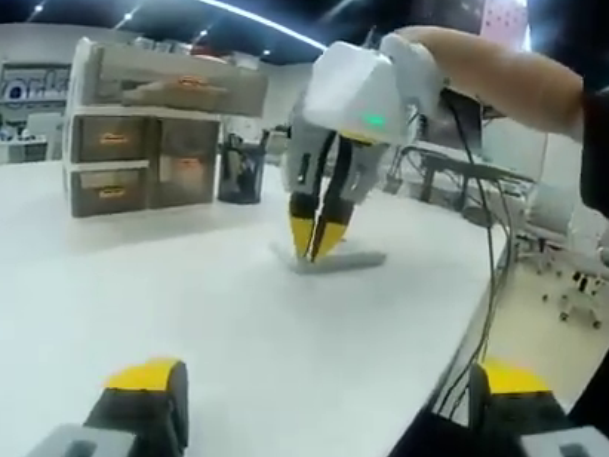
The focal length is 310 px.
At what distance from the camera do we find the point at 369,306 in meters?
0.26

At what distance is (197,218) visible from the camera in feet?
1.40

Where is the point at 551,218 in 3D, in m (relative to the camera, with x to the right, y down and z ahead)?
(3.155, -0.095, 3.098)

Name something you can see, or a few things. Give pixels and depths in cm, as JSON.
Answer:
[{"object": "drawer organizer", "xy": [144, 147], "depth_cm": 37.4}]

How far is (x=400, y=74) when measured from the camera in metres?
0.18

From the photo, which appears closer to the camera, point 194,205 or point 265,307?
point 265,307

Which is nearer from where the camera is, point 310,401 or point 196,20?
point 310,401

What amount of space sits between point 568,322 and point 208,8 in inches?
214.05

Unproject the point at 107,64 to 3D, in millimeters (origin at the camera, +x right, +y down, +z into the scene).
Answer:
(-204, -161, 239)

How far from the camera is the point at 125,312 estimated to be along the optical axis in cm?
19.3

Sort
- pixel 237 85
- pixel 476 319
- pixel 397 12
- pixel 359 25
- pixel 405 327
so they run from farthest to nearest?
pixel 359 25, pixel 397 12, pixel 237 85, pixel 476 319, pixel 405 327

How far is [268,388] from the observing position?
0.15 metres

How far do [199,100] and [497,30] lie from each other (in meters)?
1.08

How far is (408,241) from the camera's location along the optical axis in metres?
0.46

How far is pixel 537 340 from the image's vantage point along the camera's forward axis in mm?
1578

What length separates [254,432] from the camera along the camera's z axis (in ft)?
0.40

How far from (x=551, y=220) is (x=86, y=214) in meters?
4.41

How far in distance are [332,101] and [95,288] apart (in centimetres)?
23.0
